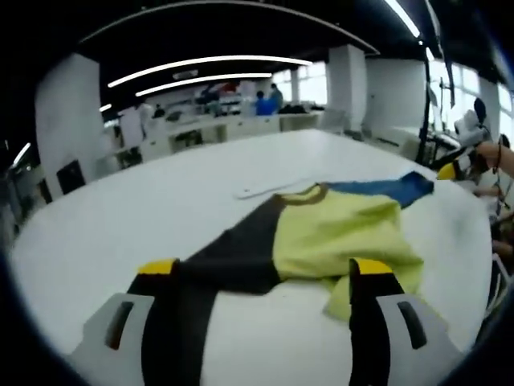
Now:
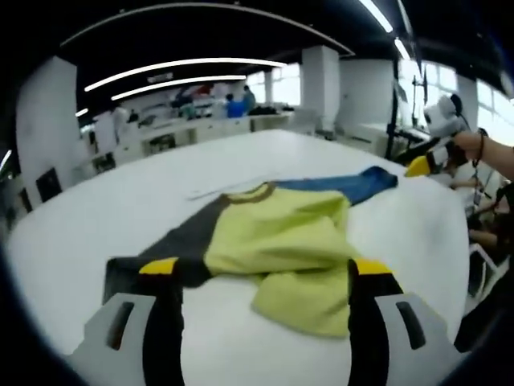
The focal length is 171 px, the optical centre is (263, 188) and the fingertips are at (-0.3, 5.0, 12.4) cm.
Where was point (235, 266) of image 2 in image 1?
[304, 270]
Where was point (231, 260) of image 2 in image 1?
[299, 263]
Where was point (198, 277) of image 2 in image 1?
[267, 281]
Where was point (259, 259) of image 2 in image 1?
[327, 262]
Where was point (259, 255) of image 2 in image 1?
[326, 258]
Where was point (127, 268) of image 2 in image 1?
[185, 272]
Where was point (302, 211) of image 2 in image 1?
[360, 214]
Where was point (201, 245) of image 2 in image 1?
[263, 248]
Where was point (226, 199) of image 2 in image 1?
[280, 200]
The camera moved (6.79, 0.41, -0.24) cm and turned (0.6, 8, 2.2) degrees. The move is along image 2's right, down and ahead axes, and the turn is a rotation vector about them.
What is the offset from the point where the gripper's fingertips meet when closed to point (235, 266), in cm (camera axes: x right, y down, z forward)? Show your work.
In image 1: (304, 270)
Lens distortion: too large to triangulate
Depth by eye ≈ 19.4 cm
Right of the camera ≈ -3.4 cm
Down from the camera ≈ 9.6 cm
From the fingertips = (right, down, depth) - fingertips = (-3.4, 9.6, 19.4) - (-0.3, 5.0, 12.4) = (-3.1, 4.6, 7.0) cm
Between the fingers? no
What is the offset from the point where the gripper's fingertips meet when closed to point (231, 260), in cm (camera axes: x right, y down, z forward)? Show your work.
In image 1: (299, 263)
Lens distortion: too large to triangulate
Depth by eye ≈ 19.8 cm
Right of the camera ≈ -3.9 cm
Down from the camera ≈ 8.9 cm
From the fingertips = (right, down, depth) - fingertips = (-3.9, 8.9, 19.8) - (-0.3, 5.0, 12.4) = (-3.6, 3.9, 7.4) cm
Between the fingers? no
